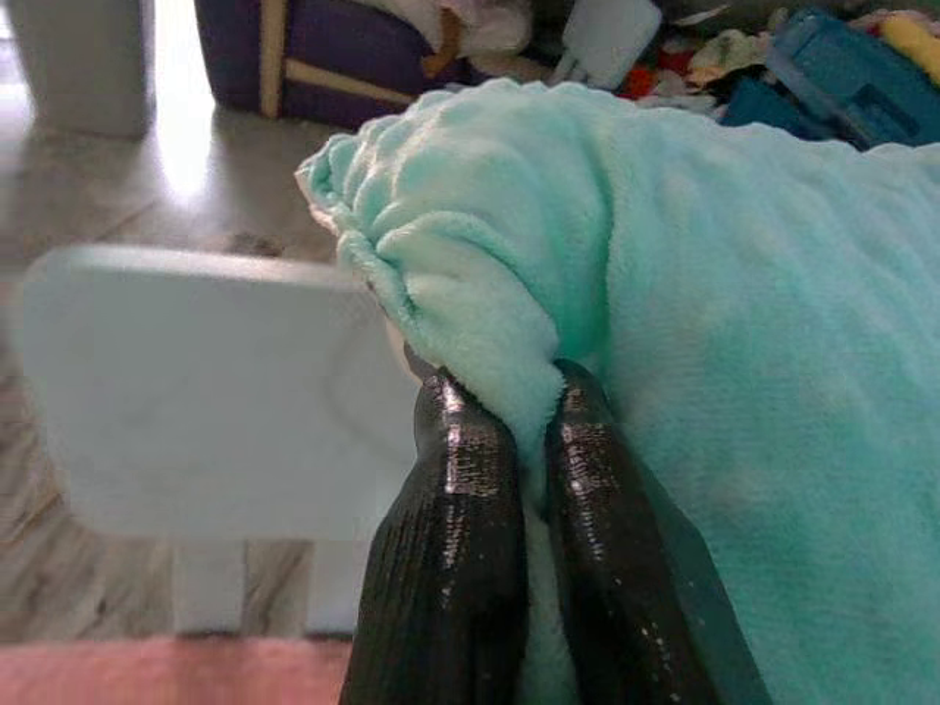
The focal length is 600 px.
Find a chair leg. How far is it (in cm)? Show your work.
Pixel: (210, 569)
Edge pixels: (172, 587), (244, 587)
Size in the image = 244 − 172 = 72 px
Physical size ≈ 4.9 cm
Depth = focal length × physical size / size in the image = 600 × 4.9 / 72 = 40.8 cm
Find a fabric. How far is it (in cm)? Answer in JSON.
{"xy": [742, 275], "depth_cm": 10.5}
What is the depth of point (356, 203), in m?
0.117
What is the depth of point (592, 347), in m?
0.105
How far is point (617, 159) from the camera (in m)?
0.115
